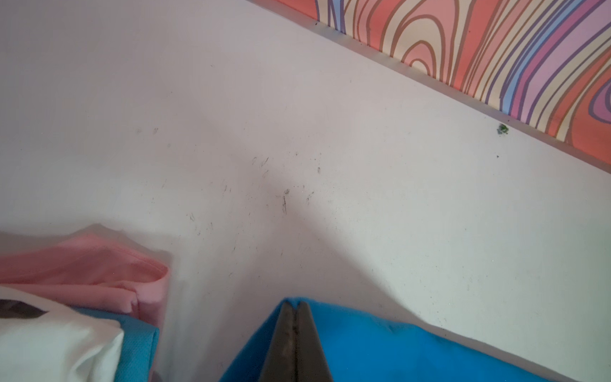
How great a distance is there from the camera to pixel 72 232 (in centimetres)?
18.1

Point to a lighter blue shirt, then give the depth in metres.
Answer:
(139, 332), 0.155 metres

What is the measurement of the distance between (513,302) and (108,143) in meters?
0.460

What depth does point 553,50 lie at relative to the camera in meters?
0.300

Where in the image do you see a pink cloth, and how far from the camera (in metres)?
[98, 268], 0.176 metres

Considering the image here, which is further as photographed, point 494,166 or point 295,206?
point 494,166

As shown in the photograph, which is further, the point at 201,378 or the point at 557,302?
the point at 557,302

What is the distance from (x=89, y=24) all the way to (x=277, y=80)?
0.191m

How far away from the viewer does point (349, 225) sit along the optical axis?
256 mm

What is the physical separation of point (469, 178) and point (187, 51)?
14.44 inches

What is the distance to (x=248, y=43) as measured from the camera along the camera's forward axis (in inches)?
10.49

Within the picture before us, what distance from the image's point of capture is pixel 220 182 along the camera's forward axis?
22.5cm

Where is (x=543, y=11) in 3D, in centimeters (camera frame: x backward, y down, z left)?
(-26.7, -18.3, -25.9)

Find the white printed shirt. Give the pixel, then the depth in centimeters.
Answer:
[24, 345], 12.0 centimeters

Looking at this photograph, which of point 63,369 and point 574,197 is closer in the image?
point 63,369

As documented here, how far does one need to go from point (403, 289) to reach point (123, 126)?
0.313 meters

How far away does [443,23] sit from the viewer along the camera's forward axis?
0.297m

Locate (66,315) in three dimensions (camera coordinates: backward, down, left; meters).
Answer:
(-0.128, 0.064, 0.133)

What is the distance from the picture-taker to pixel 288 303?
0.214 m

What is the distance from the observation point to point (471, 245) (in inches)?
11.71
